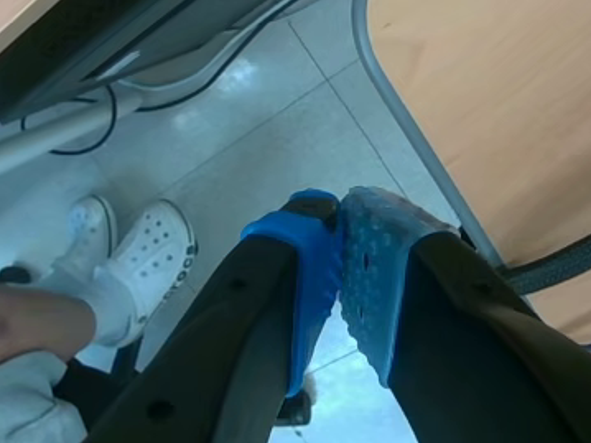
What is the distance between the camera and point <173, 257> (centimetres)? 106.3 cm.
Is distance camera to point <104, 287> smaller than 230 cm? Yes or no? yes
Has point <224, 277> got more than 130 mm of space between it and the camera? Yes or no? no
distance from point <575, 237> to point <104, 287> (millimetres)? The distance is about 826 mm.
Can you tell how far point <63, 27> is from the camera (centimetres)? Around 51.6 cm.
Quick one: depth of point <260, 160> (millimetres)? Point <260, 160> sits about 1075 mm away.
